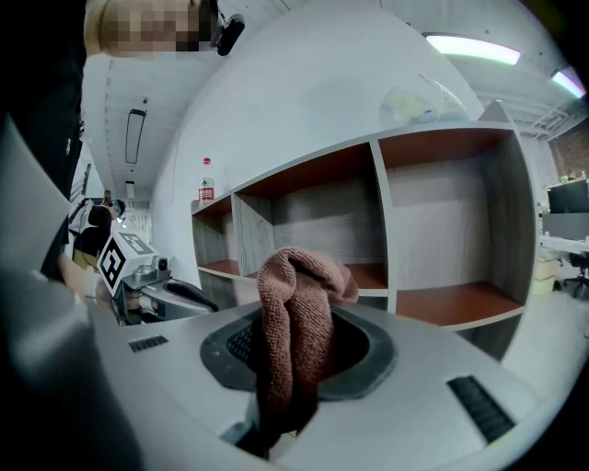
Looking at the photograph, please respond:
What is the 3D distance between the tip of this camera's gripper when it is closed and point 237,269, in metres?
0.333

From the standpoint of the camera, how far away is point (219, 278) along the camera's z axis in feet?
1.822

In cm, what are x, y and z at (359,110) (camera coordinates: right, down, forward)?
(15.9, -30.6, 26.3)

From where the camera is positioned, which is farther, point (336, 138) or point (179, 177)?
point (179, 177)

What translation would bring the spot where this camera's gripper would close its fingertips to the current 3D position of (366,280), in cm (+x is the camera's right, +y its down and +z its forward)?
(12.5, 2.6, 10.3)

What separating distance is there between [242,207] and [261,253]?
0.136 meters

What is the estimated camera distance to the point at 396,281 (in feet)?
0.504

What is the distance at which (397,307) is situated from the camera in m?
0.200

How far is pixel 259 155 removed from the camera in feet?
1.389

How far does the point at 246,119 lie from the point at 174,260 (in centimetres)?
124.7

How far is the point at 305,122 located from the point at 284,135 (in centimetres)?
7.2

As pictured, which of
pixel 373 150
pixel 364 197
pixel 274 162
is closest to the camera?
pixel 373 150

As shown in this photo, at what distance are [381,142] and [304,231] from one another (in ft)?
0.873

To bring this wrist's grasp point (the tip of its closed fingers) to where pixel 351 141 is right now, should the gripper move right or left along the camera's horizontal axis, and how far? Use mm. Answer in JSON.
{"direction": "right", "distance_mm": 85}

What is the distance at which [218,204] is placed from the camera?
38.3 cm

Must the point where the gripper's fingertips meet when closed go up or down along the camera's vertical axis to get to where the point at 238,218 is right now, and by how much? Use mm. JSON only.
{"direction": "up", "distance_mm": 88}

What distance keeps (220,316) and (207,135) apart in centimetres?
92.5

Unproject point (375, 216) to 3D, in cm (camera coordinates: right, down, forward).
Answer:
(17.3, -3.5, 27.9)

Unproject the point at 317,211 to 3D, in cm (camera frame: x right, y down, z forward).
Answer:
(5.4, -5.6, 35.0)

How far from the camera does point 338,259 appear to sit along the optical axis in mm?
326

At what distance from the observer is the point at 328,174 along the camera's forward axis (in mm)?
270

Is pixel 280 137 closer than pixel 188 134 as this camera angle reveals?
Yes

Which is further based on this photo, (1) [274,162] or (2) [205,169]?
(2) [205,169]

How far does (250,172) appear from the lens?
17.56 inches

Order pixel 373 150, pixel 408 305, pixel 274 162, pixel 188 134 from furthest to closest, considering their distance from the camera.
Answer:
pixel 188 134, pixel 274 162, pixel 408 305, pixel 373 150

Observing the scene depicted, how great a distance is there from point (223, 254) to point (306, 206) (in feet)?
1.495

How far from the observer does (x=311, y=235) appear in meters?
0.361
